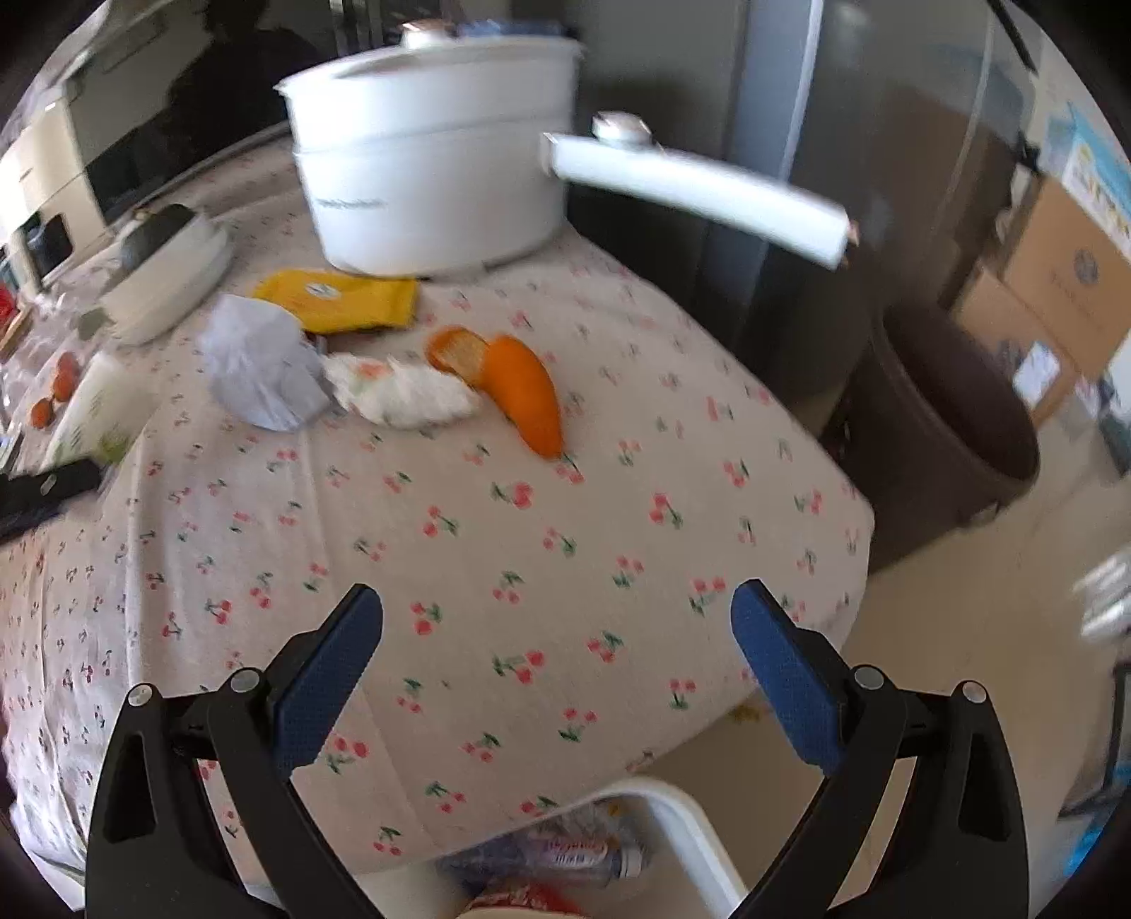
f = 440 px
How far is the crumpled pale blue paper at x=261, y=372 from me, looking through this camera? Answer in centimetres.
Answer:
17.4 cm
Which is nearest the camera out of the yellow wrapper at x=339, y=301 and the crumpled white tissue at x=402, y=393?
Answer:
the crumpled white tissue
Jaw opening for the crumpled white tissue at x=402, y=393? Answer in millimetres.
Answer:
32 mm
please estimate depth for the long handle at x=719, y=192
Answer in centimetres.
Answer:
21.2 cm
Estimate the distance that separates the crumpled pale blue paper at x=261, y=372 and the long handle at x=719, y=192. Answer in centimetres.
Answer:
27.3 cm
